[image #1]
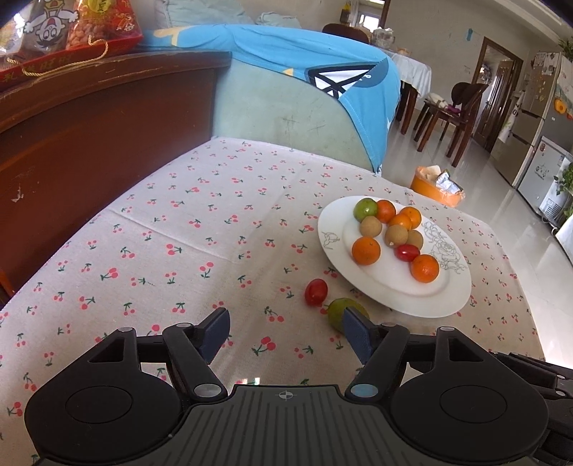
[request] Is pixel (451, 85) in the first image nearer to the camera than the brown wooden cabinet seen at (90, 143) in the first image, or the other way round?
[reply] the brown wooden cabinet seen at (90, 143) in the first image
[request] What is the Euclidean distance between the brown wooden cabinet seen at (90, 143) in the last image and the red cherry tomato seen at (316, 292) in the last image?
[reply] 28.6 centimetres
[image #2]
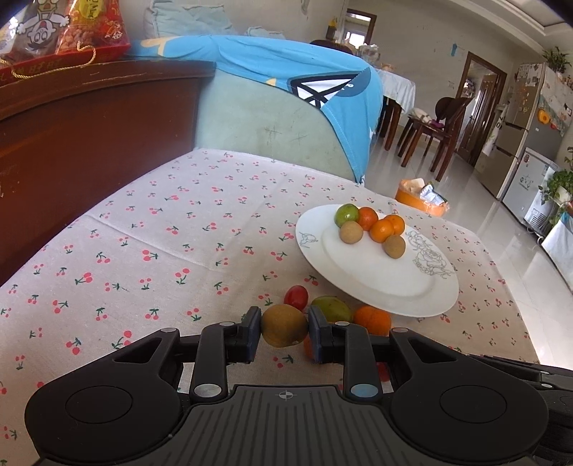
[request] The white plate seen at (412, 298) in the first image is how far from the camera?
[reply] 24.0 centimetres
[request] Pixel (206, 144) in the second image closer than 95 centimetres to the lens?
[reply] yes
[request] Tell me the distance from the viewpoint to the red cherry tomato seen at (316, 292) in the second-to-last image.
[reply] 22.6 centimetres
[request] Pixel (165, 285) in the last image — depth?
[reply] 21.0 centimetres
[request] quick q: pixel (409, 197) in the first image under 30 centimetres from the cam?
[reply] no
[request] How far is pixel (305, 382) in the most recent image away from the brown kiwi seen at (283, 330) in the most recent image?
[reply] 6.8 centimetres
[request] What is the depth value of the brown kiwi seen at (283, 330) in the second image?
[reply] 13.2 centimetres
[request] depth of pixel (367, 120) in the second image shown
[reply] 40.4 centimetres
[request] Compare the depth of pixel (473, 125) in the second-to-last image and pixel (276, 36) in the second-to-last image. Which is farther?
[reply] pixel (473, 125) in the second-to-last image
